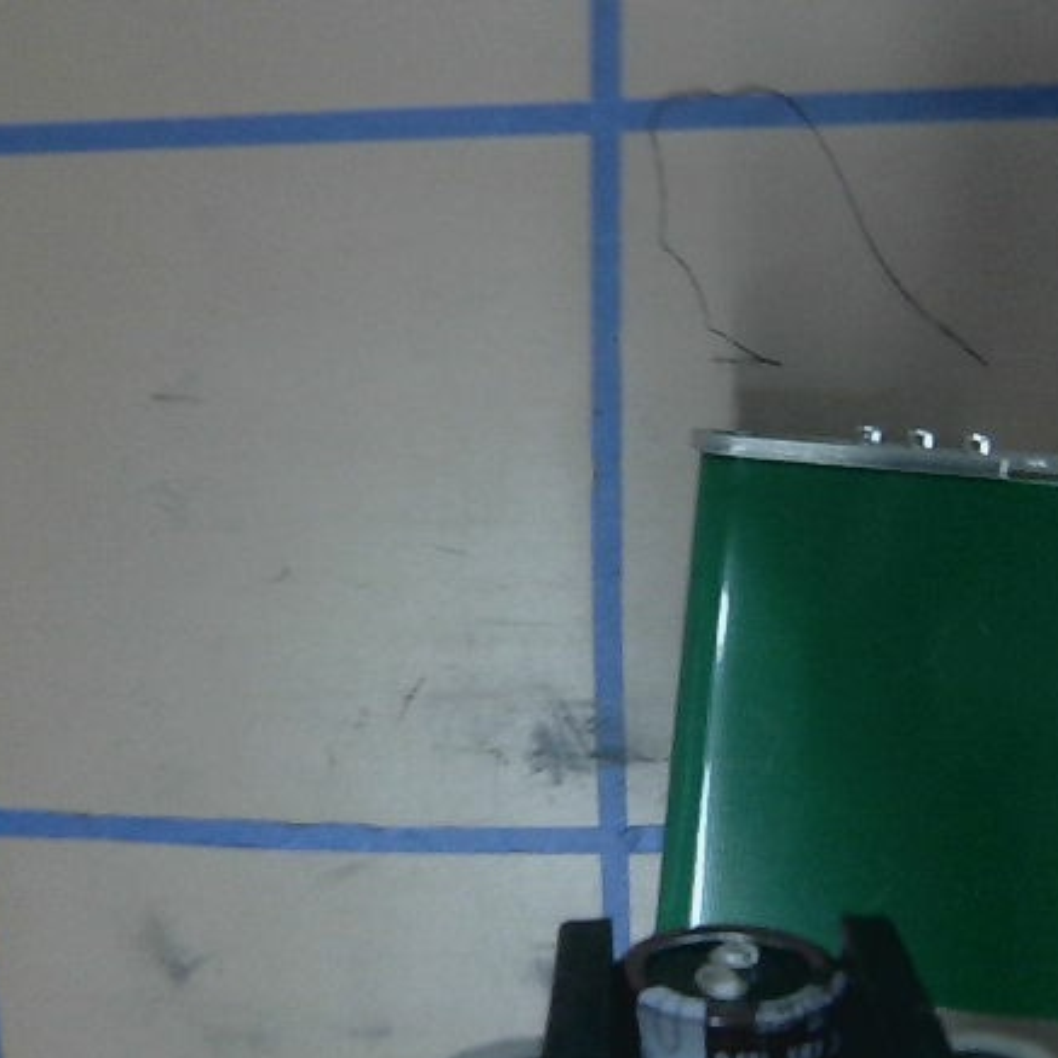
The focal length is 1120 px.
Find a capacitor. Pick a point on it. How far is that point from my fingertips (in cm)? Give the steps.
Where the fingertips would meet: pixel (722, 987), depth ≈ 16.0 cm
Capacitor: pixel (734, 1003), depth ≈ 13.9 cm
Forward = object depth − fingertip depth = 13.9 − 16.0 = -2.1 cm
Right of the fingertips ≈ 0.0 cm
Down from the fingertips ≈ -0.6 cm
Straight-line distance = √(forward² + right² + down²) = √((-2.1)² + 0.0² + (-0.6)²) = 2.2 cm
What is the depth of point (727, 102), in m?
0.349
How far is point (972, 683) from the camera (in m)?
0.301
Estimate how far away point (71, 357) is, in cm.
38.1
